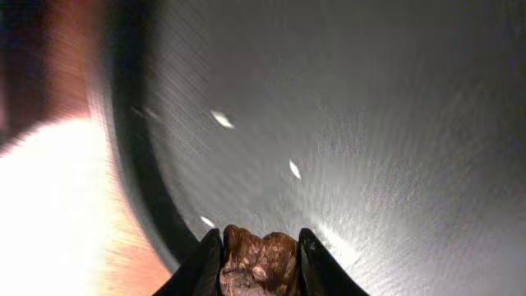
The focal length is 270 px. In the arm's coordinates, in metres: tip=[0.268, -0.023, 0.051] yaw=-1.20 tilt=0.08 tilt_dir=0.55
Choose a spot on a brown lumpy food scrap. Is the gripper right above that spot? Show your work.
Brown lumpy food scrap: pixel (261, 265)
Where the gripper would land: (260, 243)
Gap right in the picture ≈ 0.001 m
Gap up in the picture ≈ 0.004 m
Picture right, in the arm's axes = (cos(yaw), sin(yaw)) = (cos(-1.20), sin(-1.20)) = (0.362, -0.932)
Picture up, in the arm's axes = (-sin(yaw), cos(yaw)) = (0.932, 0.362)
Move = gap right × picture right + gap up × picture up = 0.001 × (0.362, -0.932) + 0.004 × (0.932, 0.362) = (0.004, 0.001) m
Goal = tip + move = (0.268, -0.023) + (0.004, 0.001) = (0.272, -0.022) m
Length of the move = √(0.004² + 0.001²) = 0.004 m
Lined up (within 0.02 m)? 0.004 < 0.02, so yes
